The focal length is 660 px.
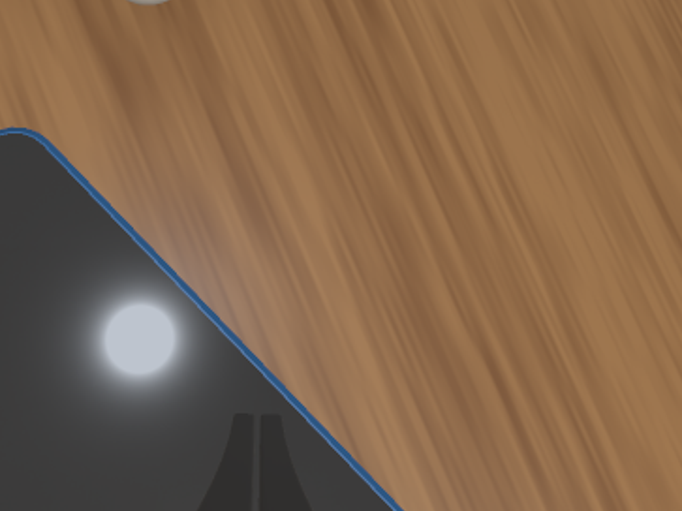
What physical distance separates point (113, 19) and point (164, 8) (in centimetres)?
1.4

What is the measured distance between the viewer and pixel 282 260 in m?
0.17

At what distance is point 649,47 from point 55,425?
0.654ft

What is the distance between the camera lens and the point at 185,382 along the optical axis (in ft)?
0.51

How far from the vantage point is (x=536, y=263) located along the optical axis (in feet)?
0.64

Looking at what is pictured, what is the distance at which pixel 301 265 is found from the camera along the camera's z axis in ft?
0.57

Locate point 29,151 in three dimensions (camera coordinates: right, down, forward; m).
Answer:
(-0.075, -0.025, 0.148)

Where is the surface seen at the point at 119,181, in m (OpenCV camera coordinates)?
(-0.057, -0.019, 0.162)

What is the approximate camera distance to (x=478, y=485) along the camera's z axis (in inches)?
7.17

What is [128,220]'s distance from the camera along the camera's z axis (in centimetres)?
16.1

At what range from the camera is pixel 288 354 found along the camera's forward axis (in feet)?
0.56

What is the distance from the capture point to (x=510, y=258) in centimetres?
19.1
